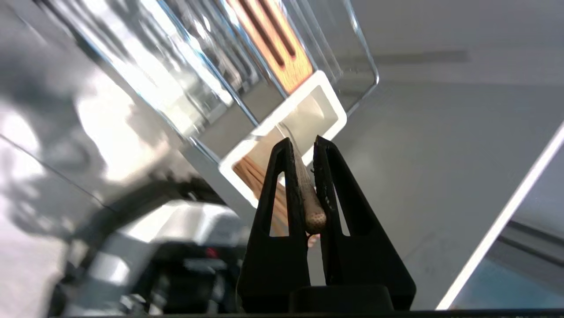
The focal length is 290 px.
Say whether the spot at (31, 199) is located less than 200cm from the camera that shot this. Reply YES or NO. YES
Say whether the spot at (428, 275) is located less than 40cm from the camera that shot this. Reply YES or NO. YES
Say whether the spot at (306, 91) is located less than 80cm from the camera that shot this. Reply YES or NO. YES
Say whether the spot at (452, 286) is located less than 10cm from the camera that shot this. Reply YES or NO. NO
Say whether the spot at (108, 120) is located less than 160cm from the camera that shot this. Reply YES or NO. YES
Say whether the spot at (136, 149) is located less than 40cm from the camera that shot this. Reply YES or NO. NO
